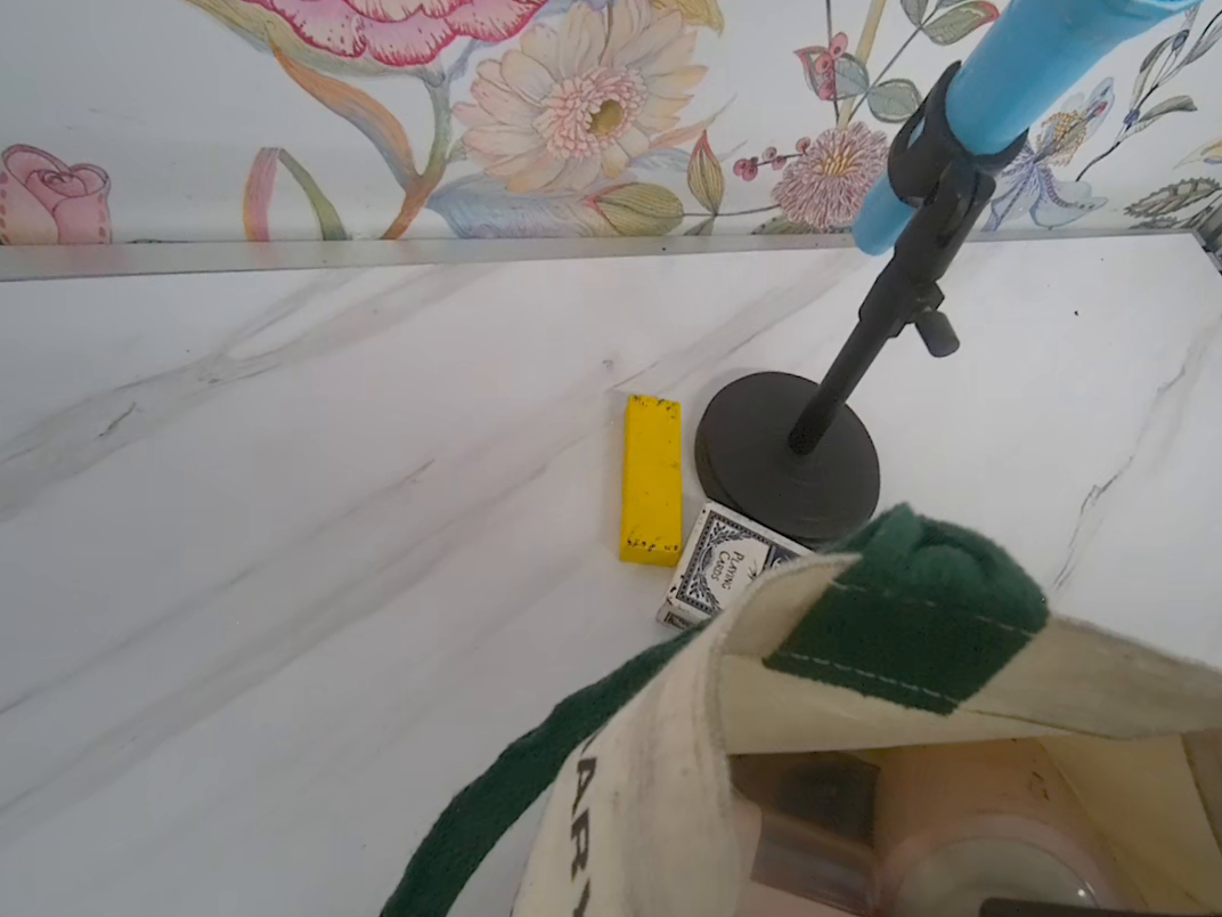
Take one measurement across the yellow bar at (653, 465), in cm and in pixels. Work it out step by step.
Physical size ≈ 9.2 cm
Edge pixels: (650, 564), (656, 397)
Size in pixels = √((656 − 650)² + (564 − 397)²) = 167 px
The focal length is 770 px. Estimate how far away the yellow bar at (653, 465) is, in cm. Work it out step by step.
Depth = focal length × physical size ÷ size in pixels = 770 × 9.2 ÷ 167 = 42.4 cm
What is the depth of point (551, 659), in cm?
35.6
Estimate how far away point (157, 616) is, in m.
0.315
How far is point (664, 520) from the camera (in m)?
0.390
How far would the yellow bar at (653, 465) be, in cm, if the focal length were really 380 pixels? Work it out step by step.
Depth = focal length × physical size ÷ size in pixels = 380 × 9.2 ÷ 167 = 20.9 cm
